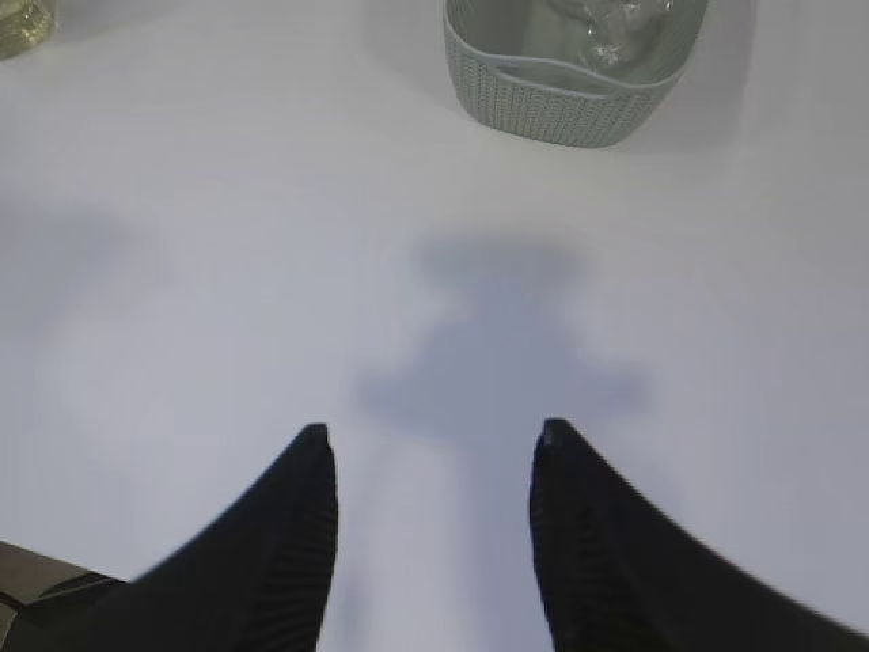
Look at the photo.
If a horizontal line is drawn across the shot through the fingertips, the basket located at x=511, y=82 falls above it.
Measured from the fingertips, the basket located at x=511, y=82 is 31 centimeters away.
